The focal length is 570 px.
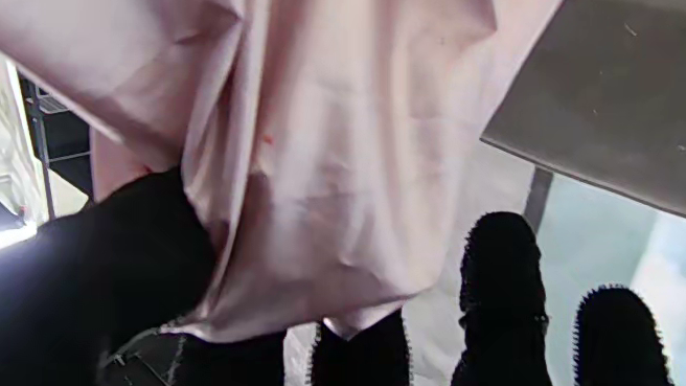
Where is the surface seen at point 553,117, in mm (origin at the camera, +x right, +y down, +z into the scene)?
(220, -79, 578)

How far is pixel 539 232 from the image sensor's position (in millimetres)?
634

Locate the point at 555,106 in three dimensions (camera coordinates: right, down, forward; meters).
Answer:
(0.221, -0.090, 0.574)

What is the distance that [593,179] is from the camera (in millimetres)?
565

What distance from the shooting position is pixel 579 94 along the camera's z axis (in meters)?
0.55

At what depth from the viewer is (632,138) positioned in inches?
20.83

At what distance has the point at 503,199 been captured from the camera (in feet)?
2.16

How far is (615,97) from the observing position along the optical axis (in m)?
0.53

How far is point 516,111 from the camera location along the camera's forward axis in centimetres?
61.3

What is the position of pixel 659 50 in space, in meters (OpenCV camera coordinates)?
(0.287, -0.129, 0.493)

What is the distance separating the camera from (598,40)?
1.726 feet

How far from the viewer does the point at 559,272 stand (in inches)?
24.68
